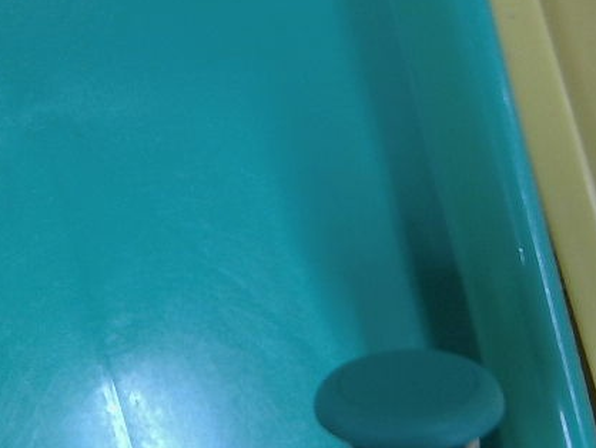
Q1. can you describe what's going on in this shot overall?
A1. it's a blurry close view of a shiny teal surface with a raised side, like the inside of a tray or bin. a rounded piece of similar colour pokes in at the bottom, and something yellowish-beige runs down the right side. the rest of the surface looks empty.

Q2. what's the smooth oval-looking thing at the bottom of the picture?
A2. it's a rounded, disc-like teal cap, maybe a knob or the tip of a gripper finger, but i can't tell for sure.

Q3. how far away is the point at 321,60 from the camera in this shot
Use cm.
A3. about 19.6 cm

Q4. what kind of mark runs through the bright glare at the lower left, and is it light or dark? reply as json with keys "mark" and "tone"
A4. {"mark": "thin line", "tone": "light"}

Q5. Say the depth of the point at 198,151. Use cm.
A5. about 19.7 cm

